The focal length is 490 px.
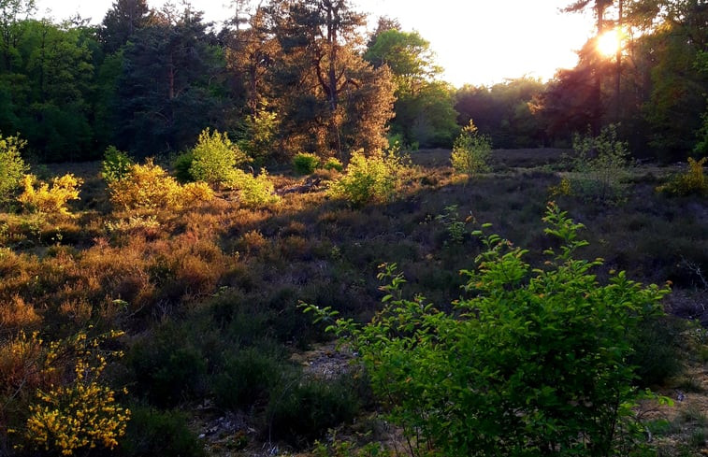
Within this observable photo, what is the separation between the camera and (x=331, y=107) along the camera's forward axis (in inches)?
989

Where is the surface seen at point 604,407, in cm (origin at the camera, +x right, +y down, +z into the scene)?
(122, 87, 240)

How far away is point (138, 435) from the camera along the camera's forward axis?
3400mm

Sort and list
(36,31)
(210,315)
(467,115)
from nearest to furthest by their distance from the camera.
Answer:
(210,315)
(36,31)
(467,115)

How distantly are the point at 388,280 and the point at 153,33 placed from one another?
1495 inches

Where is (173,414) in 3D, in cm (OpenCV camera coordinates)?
(-139, 144, 380)

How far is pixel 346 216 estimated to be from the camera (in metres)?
11.7

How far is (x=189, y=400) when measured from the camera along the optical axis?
14.2 ft

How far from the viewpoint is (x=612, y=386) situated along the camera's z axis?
90.0 inches

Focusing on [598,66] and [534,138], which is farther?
[534,138]

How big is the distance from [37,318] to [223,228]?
539 cm

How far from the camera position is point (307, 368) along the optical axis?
5.04m

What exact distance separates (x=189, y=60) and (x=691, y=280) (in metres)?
38.3

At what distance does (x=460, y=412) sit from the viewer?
2.40 meters

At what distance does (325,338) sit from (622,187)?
427 inches

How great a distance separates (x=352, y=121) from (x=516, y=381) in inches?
920

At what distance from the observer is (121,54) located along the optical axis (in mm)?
44438

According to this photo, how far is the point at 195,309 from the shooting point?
5969mm

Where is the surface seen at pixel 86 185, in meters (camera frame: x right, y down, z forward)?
(-10.45, -1.68, 19.25)

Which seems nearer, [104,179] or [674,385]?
[674,385]

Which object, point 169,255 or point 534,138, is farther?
point 534,138

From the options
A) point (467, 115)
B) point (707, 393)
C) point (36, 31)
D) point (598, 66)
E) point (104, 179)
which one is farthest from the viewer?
point (467, 115)

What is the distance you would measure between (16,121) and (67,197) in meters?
29.4
